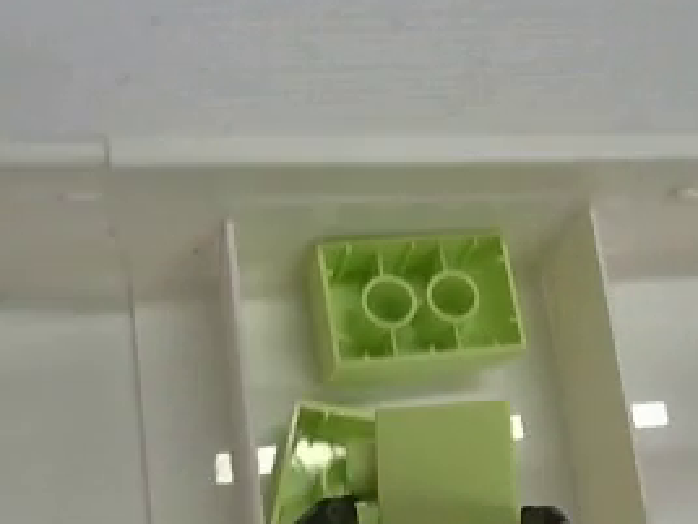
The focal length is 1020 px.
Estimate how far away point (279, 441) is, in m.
0.251
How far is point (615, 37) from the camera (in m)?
0.313
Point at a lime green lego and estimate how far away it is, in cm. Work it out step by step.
Pixel: (404, 308)
Edges: (315, 316), (514, 296)
Size in the image = √((514 - 315)² + (316 - 296)²) = 200 px
Actual size ≈ 4.9 cm
Distance from the camera = focal length · actual size / size in the image = 1020 · 4.9 / 200 = 25.0 cm
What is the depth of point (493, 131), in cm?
29.4
